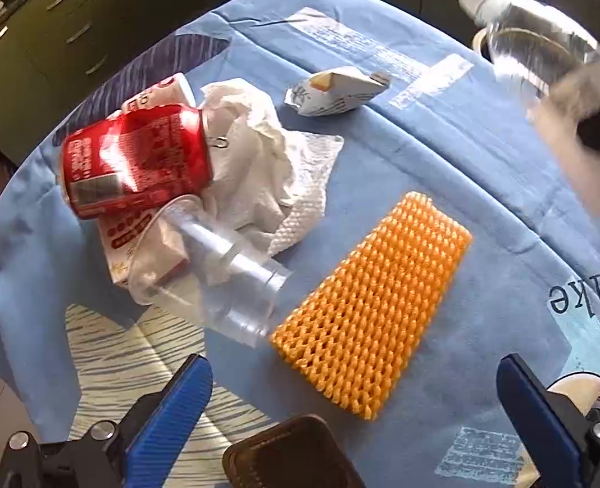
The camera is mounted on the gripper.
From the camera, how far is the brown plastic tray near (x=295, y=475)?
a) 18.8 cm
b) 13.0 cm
a
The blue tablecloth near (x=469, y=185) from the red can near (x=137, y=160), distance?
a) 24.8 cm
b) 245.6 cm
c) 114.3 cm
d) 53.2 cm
a
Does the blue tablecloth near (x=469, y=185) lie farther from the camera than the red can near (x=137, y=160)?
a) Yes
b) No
a
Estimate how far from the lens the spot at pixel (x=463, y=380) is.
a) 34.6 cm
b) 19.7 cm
b
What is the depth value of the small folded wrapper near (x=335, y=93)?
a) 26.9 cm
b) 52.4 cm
a
